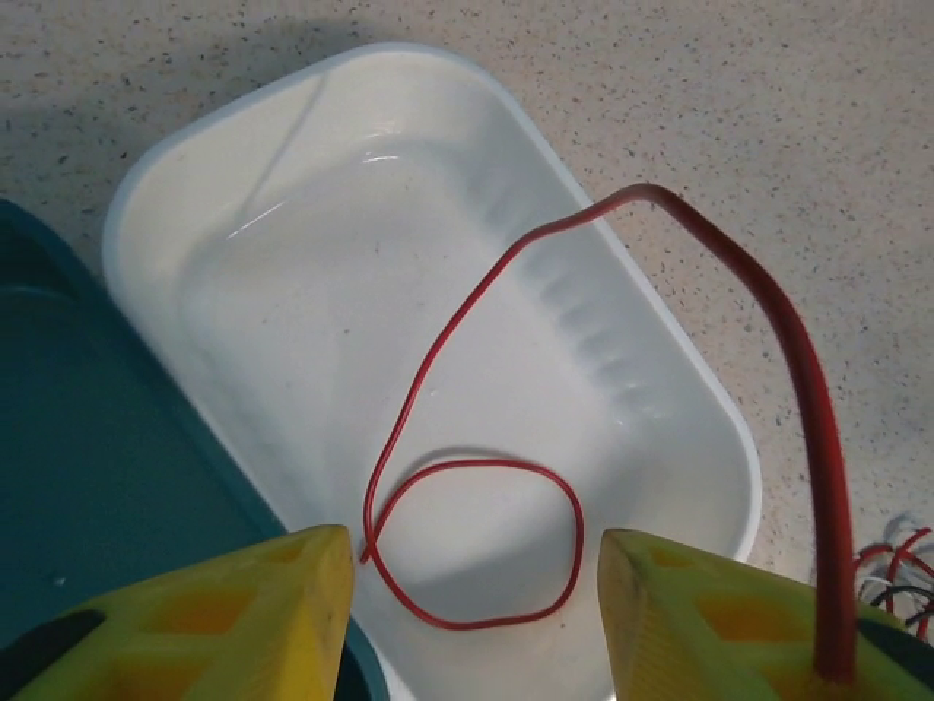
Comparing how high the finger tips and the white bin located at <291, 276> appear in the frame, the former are lower.
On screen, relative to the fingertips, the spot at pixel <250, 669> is lower.
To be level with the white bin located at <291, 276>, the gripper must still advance 169 mm.
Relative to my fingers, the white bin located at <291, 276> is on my left.
